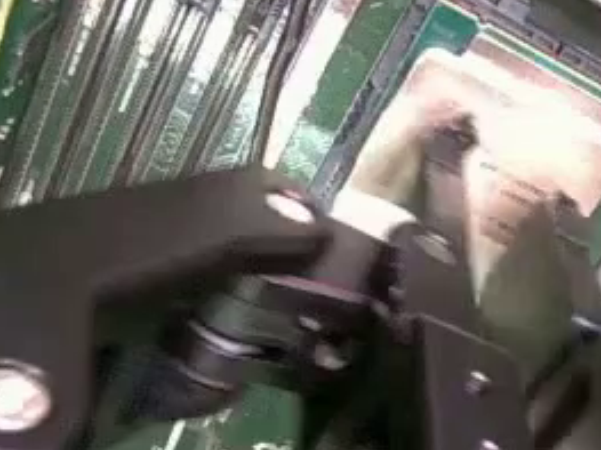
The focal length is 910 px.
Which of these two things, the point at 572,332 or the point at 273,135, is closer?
the point at 572,332

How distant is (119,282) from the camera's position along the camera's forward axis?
9.0cm

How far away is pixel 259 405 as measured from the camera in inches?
8.02

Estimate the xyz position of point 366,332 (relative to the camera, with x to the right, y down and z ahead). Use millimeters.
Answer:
(8, 13, 112)

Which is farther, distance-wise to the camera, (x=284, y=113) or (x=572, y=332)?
(x=284, y=113)

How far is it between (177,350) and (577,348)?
0.05m

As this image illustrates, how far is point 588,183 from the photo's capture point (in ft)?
0.52

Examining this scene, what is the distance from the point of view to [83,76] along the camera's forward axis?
6.49 inches

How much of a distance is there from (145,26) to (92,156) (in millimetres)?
27

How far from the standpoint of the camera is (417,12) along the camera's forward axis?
0.497ft

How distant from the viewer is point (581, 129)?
0.15 m

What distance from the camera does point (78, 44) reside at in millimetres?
162

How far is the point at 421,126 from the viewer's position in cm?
15.9

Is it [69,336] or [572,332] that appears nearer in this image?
[69,336]

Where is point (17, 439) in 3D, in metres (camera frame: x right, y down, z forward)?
(-0.020, 0.016, 0.068)

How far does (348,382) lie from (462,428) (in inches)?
1.13

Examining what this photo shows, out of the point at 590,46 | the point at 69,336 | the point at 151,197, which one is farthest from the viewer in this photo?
the point at 590,46

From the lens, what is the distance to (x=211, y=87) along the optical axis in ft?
0.54

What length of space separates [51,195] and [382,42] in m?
0.07

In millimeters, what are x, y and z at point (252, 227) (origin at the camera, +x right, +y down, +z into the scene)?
(-5, 0, 109)

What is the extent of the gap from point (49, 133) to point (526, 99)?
0.281ft

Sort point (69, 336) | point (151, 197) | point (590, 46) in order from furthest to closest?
point (590, 46)
point (151, 197)
point (69, 336)
